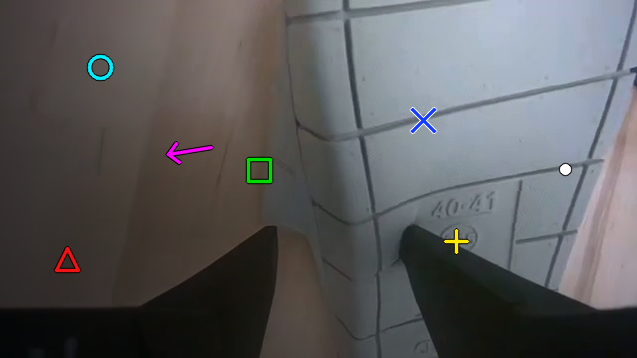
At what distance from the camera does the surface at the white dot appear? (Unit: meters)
Approximately 0.106 meters.
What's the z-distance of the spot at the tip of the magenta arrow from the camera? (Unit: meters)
It's 0.098 meters away.
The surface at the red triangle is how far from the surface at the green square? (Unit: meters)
Close to 0.061 meters.
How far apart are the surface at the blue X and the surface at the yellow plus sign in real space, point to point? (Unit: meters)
Roughly 0.046 meters in a straight line.
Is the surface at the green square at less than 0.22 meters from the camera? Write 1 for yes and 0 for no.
1
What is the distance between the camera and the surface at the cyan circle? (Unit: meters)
0.089 meters, roughly.
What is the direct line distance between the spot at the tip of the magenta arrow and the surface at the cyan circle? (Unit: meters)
Close to 0.030 meters.
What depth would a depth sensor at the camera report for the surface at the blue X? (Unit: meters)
Depth: 0.089 meters.
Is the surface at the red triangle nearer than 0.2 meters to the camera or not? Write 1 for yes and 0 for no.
1
